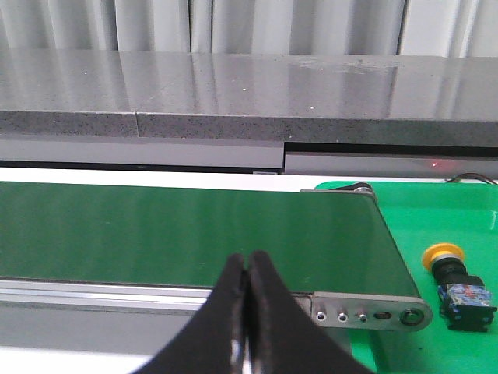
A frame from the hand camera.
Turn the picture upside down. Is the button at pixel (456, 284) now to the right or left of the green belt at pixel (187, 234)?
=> left
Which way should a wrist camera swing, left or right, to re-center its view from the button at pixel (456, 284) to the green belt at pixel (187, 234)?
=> left
